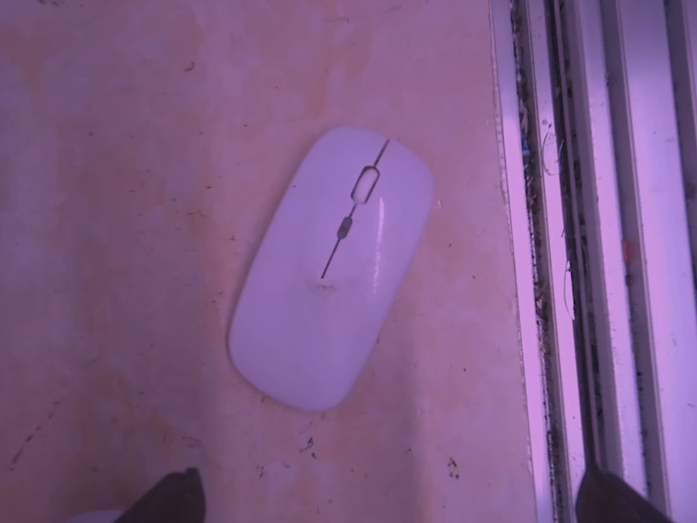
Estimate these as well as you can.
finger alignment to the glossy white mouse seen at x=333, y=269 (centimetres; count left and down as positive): (+2, +0)
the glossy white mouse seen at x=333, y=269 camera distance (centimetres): 17
